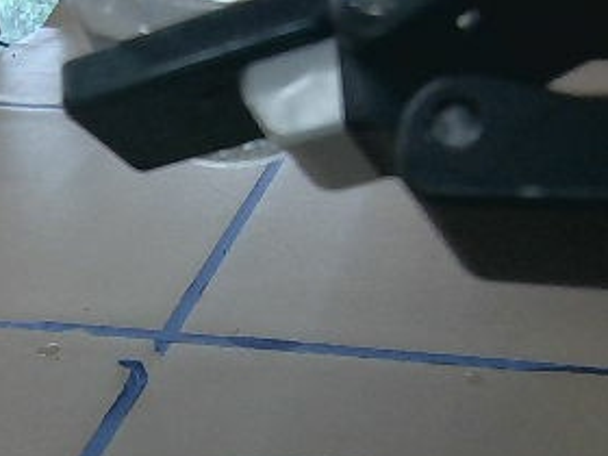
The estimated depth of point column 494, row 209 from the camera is 0.108 metres.
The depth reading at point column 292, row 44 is 0.128 metres.
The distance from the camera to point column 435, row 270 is 0.623 metres.
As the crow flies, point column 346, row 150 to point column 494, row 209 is 0.026 metres.
